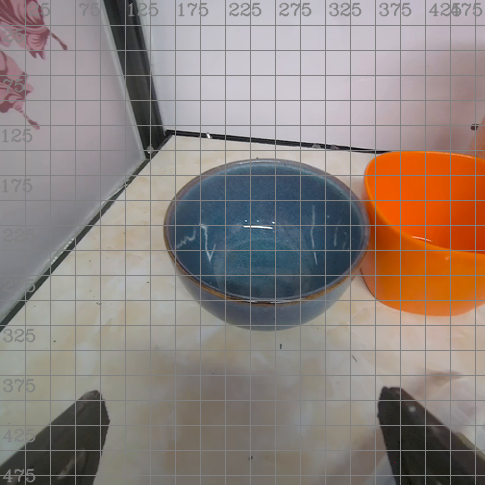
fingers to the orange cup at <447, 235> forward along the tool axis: 16.1 centimetres
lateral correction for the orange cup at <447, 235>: right by 17.9 centimetres
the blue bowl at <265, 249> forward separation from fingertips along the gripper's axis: 15.9 centimetres
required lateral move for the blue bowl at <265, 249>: right
